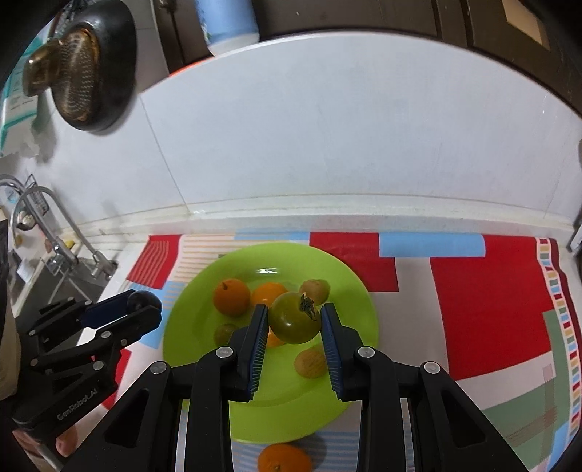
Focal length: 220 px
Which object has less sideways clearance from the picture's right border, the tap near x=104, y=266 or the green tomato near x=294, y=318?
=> the green tomato
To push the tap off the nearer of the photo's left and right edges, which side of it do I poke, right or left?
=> right
